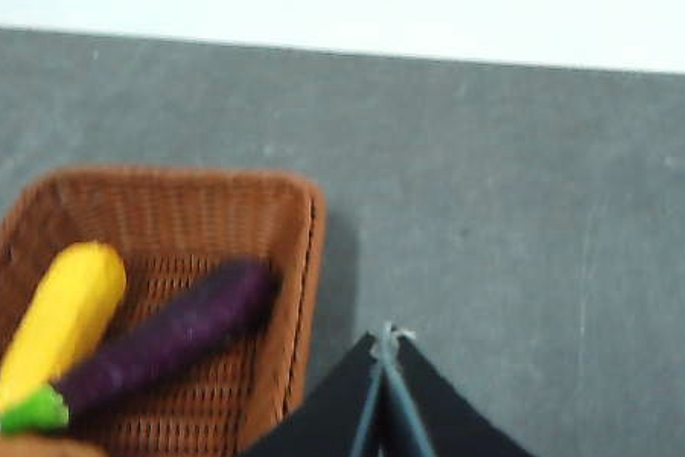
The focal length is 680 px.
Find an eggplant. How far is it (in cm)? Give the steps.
Pixel: (229, 302)
Edge pixels: (40, 430), (273, 272)
Size in pixels = √((273 − 40)² + (430 − 272)²) = 282 px
Physical size ≈ 15.4 cm
Depth = focal length × physical size ÷ size in pixels = 680 × 15.4 ÷ 282 = 37.1 cm
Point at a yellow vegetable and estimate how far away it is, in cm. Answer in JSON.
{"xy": [79, 293], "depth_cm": 39.4}
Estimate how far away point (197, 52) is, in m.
0.73
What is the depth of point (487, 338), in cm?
45.8
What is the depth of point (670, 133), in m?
0.67
